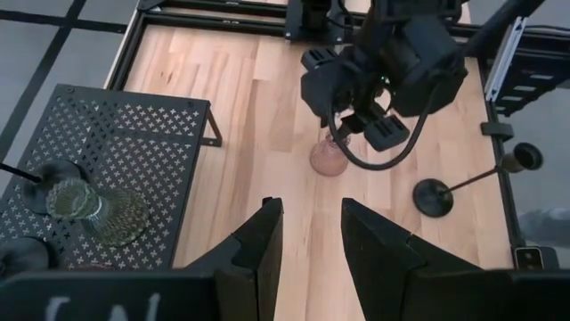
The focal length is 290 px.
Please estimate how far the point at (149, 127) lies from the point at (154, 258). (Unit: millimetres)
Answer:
171 millimeters
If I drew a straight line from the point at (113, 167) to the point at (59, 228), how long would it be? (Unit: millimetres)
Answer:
91 millimeters
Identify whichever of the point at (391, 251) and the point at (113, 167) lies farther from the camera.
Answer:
the point at (113, 167)
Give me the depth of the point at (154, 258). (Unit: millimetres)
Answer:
325 millimeters
